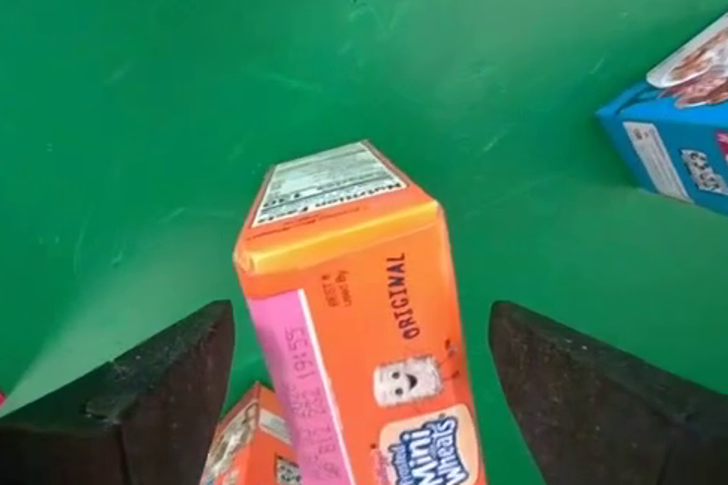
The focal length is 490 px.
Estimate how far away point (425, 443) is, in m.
0.105
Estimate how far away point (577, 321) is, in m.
0.236
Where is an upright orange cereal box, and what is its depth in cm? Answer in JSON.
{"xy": [361, 355], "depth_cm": 9.8}
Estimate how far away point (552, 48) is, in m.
0.198
